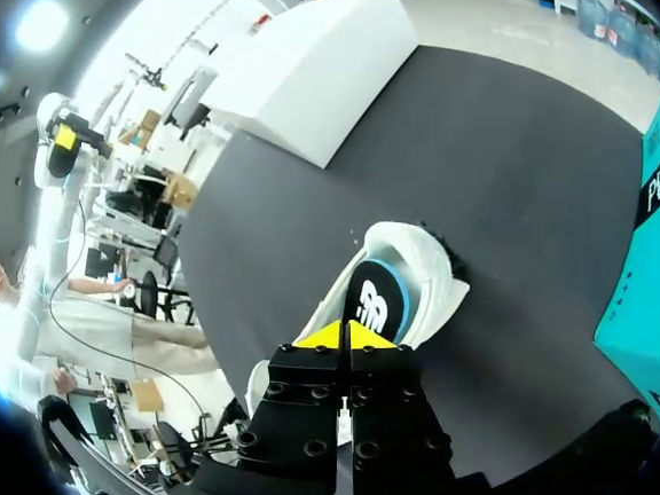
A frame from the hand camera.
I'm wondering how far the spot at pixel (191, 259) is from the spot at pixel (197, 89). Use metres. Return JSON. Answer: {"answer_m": 1.488}
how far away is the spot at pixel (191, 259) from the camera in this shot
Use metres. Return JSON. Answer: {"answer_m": 0.533}
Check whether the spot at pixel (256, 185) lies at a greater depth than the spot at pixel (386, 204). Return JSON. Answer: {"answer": true}
